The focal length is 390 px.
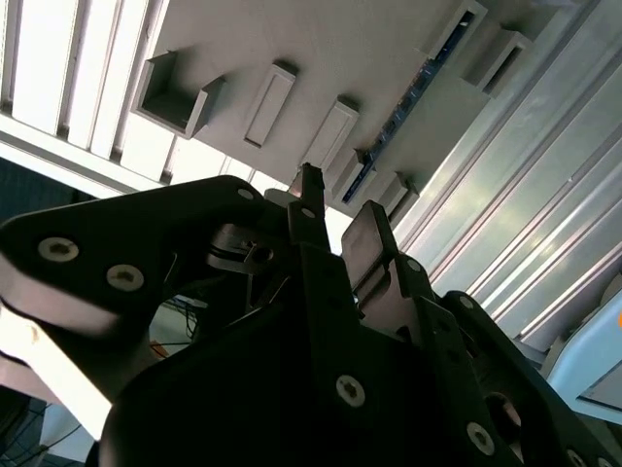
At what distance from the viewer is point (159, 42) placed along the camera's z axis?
0.243 metres

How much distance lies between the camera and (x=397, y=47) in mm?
240

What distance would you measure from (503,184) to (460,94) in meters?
0.082

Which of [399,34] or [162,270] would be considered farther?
[399,34]

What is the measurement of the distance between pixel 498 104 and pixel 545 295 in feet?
0.612

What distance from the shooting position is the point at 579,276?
1.093 feet

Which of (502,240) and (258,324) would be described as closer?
(258,324)

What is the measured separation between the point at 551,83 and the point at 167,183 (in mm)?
285

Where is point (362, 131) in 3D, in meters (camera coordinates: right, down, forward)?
(0.036, -0.069, 0.268)

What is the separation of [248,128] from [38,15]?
0.150 metres

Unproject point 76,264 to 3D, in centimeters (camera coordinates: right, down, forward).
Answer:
(-4.2, 0.6, 6.9)

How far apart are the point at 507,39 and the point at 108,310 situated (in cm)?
24.7

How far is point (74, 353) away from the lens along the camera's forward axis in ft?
0.217

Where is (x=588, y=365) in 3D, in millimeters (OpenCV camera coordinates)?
(246, 119, 336)

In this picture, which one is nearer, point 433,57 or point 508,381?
point 508,381

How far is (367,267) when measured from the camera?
13.6 centimetres

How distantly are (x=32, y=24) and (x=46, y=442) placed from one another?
7.073ft

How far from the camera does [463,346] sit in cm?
9.2

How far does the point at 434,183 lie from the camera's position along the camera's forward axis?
295 mm

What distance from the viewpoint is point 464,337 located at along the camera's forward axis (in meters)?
0.116

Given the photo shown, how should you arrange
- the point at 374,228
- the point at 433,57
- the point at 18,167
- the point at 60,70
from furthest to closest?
the point at 18,167 > the point at 60,70 > the point at 433,57 > the point at 374,228

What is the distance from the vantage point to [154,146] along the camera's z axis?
0.287m

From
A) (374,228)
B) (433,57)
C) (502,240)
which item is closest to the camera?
(374,228)
